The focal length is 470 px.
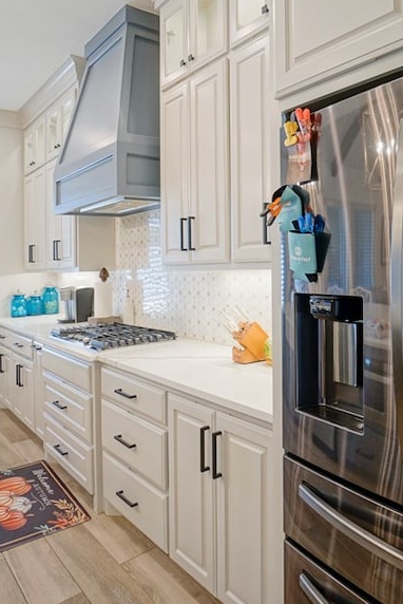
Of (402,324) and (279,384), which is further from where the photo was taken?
(279,384)

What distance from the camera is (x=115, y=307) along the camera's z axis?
3.93 m

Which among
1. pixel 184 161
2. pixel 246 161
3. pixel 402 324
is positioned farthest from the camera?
pixel 184 161

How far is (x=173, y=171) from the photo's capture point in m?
2.45

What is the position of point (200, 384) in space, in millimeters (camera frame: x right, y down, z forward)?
(2, 323, 1922)

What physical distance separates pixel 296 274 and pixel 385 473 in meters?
0.50

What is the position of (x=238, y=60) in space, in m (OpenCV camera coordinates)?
(0.16, -1.06, 1.97)

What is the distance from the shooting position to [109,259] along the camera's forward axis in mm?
3869

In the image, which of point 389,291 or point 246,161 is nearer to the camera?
point 389,291

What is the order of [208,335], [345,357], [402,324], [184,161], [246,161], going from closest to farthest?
[402,324], [345,357], [246,161], [184,161], [208,335]

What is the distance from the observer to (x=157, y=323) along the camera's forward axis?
11.1 feet

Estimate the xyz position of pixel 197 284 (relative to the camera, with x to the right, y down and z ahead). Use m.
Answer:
(-0.02, -0.12, 2.96)

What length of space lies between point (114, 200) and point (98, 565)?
6.13ft

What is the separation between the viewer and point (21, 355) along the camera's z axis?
4.03m

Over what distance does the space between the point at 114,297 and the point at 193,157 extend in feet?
6.28

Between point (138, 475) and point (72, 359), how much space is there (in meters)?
0.87

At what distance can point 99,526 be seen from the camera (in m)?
2.67

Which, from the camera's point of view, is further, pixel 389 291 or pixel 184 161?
pixel 184 161

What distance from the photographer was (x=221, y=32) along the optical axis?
2045 mm

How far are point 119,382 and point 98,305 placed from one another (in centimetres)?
130

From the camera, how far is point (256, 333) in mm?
2372

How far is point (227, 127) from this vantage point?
2052 mm

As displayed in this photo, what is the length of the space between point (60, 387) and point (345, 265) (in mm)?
2457
